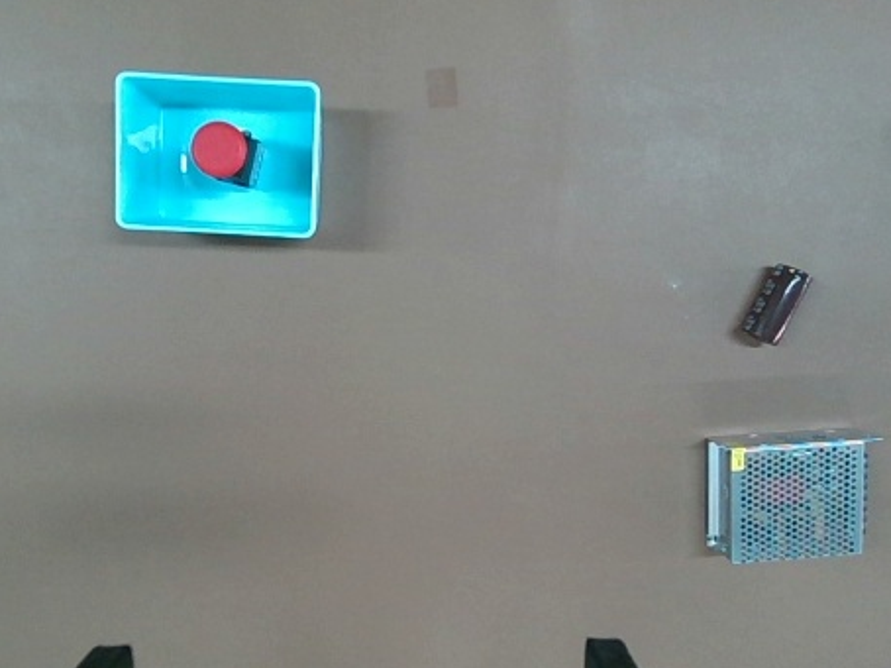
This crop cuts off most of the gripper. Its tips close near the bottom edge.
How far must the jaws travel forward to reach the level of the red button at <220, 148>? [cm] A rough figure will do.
38 cm
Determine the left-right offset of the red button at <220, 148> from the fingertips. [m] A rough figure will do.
Left: 0.12 m
